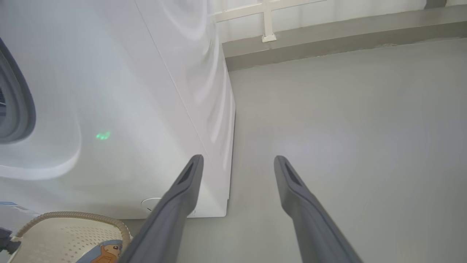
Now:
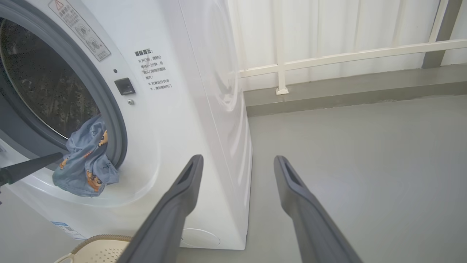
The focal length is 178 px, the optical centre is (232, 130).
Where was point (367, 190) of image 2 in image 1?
[364, 142]
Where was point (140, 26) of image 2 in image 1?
out of view
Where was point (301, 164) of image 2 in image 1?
[290, 119]
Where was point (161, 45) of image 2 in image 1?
out of view
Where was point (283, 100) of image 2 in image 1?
[270, 48]
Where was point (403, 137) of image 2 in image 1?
[404, 84]
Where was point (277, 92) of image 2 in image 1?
[263, 39]
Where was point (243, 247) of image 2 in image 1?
[223, 214]
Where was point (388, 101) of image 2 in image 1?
[386, 47]
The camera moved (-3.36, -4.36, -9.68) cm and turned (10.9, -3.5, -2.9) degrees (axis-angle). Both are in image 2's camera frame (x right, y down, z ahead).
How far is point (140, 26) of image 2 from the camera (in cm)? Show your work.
Match in image 1: out of view, so can't triangulate
Estimated depth ≈ 18.0 cm
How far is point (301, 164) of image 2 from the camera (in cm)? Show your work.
Match in image 1: (290, 119)
Lens distortion: small
With the camera's turn undone = (290, 119) rotated by (-10.9, 3.5, 2.9) degrees = (302, 156)
Disparity in y = 156 − 164 = -8 px, too small to triangulate
Estimated depth ≈ 65.0 cm
